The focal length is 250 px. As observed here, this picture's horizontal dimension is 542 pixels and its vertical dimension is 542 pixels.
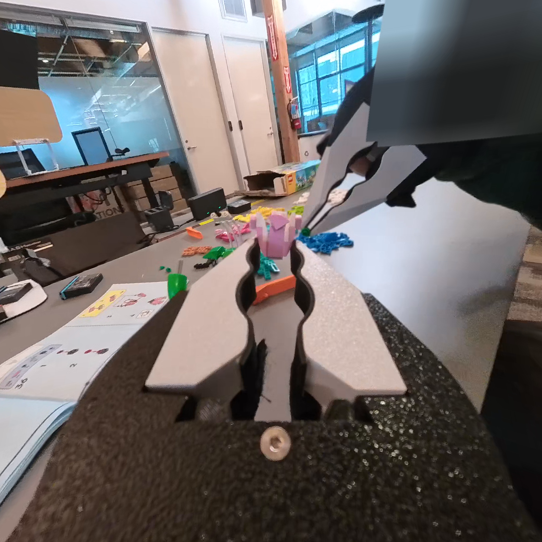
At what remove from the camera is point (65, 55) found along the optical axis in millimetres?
2902

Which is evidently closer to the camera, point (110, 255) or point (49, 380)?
point (49, 380)

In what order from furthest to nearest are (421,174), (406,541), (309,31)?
(309,31) → (421,174) → (406,541)

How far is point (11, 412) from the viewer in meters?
0.196

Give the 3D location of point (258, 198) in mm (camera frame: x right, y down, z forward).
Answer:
(-36, -226, 790)

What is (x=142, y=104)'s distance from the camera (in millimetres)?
3523

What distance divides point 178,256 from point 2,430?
1.045 ft

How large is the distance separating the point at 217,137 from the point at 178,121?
76.1 cm

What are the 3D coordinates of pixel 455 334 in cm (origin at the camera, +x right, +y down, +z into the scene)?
(14.9, 5.1, 20.3)

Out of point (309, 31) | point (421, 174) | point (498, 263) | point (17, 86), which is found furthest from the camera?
point (309, 31)

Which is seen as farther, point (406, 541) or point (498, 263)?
point (498, 263)

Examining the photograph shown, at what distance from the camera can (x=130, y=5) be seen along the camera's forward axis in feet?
10.282

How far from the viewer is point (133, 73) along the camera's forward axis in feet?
11.083

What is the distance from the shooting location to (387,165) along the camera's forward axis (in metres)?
0.187

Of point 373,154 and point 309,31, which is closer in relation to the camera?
point 373,154

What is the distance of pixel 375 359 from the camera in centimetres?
7.0

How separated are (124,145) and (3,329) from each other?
3987mm

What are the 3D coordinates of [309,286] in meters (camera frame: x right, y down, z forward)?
(0.015, 0.006, 0.098)

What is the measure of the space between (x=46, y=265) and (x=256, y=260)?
0.499 m

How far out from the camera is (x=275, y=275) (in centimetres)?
34.1

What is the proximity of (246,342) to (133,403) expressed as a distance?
0.031 meters

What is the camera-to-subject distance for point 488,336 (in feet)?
0.642

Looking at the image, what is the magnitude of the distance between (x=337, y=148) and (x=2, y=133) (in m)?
1.703
